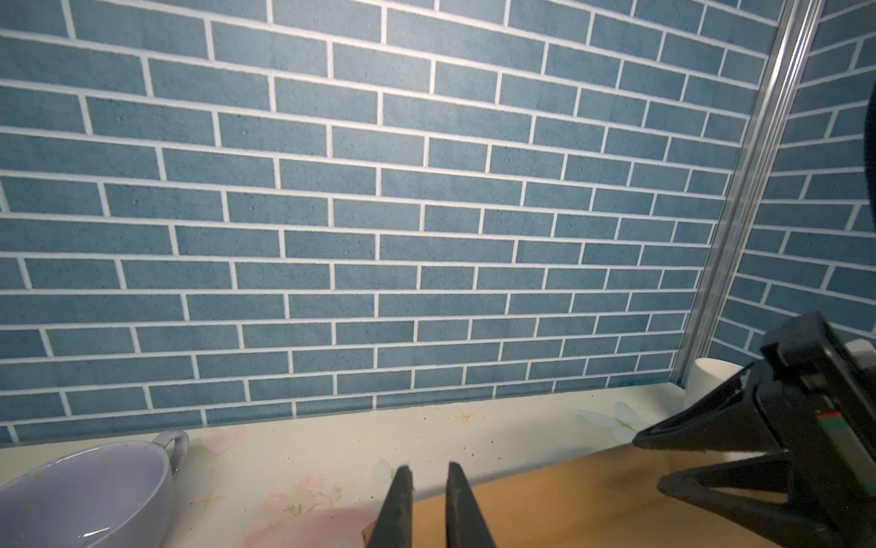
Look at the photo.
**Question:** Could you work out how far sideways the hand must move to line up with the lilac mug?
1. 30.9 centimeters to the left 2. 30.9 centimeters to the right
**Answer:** 1.

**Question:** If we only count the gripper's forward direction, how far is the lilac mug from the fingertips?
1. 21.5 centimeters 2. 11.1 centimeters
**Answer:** 2.

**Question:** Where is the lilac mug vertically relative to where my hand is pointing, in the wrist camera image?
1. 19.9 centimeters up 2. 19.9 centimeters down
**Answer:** 2.

